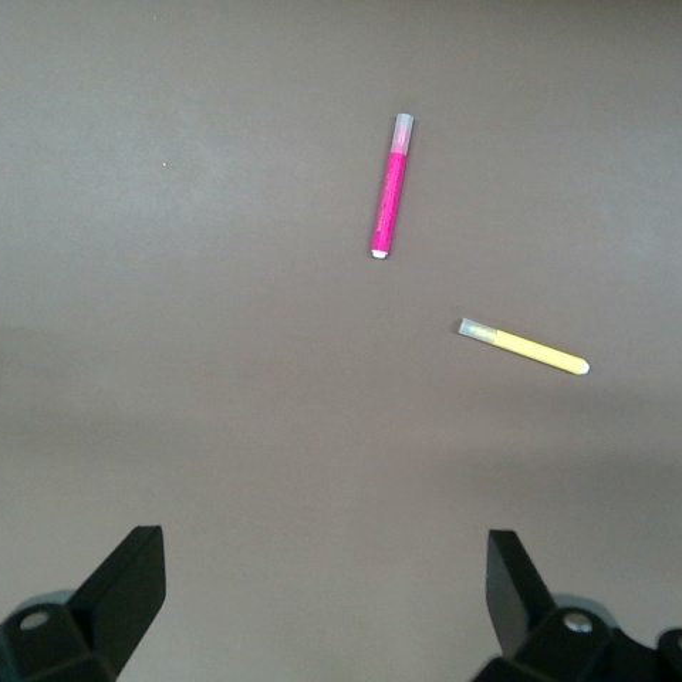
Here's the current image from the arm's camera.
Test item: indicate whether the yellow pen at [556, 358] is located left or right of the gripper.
Right, I think.
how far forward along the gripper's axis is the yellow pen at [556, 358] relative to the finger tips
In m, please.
0.377 m more.
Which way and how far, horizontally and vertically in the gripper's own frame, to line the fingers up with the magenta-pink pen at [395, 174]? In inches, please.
To center the magenta-pink pen at [395, 174] on the tool axis, the gripper moves 1.6 in right and 7.0 in up.
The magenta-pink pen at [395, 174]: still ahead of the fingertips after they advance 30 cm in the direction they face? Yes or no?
yes
